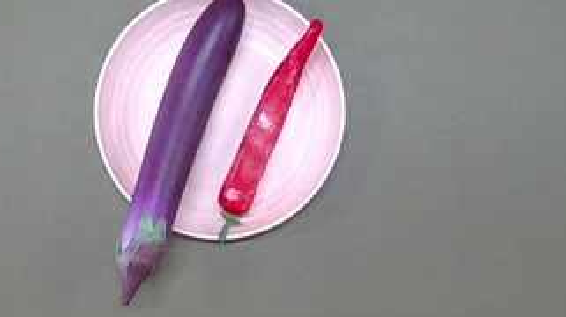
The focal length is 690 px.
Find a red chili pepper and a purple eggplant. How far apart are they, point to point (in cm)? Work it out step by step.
Red chili pepper: pixel (268, 120), depth ≈ 52.0 cm
Purple eggplant: pixel (182, 140), depth ≈ 51.3 cm
Difference across the image ≈ 6.7 cm
Depth difference = 52.0 − 51.3 = 0.7 cm
Total distance = √(difference across the image² + depth difference²) = √(6.7² + 0.7²) = 6.7 cm
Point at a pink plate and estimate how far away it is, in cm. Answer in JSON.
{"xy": [312, 173], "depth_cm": 53.9}
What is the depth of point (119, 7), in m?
0.551
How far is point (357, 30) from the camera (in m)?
0.544
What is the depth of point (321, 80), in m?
0.534
